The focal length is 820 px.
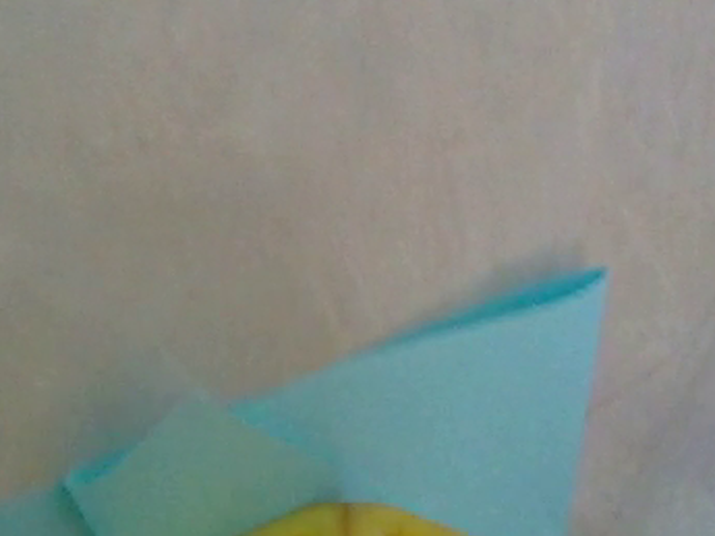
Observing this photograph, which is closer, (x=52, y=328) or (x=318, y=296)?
(x=52, y=328)

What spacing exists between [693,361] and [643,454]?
0.023 metres

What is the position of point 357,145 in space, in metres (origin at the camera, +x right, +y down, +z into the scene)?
(0.000, -0.012, 0.082)

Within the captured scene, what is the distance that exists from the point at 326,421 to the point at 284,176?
1.13 inches

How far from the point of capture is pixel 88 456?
0.069 metres

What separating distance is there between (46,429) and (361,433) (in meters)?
0.039

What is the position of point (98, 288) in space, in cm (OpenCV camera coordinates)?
(-2.1, 0.2, 6.5)

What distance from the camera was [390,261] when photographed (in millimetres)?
91

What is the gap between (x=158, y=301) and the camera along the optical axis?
7.0cm

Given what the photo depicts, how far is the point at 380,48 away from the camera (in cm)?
8.1

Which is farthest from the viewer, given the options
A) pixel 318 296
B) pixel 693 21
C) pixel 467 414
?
pixel 693 21

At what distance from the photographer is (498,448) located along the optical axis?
11.6cm

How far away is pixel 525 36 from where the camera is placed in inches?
3.84

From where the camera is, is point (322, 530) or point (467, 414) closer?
point (322, 530)

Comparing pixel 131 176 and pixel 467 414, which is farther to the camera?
pixel 467 414

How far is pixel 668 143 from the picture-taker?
13.4cm

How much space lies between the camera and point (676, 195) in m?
0.142

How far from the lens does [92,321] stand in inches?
2.58

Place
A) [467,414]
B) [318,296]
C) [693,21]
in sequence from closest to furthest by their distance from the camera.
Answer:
1. [318,296]
2. [467,414]
3. [693,21]

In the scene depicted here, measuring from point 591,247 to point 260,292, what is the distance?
0.212 feet

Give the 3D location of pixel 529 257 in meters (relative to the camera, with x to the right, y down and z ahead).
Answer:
(0.023, -0.001, 0.112)
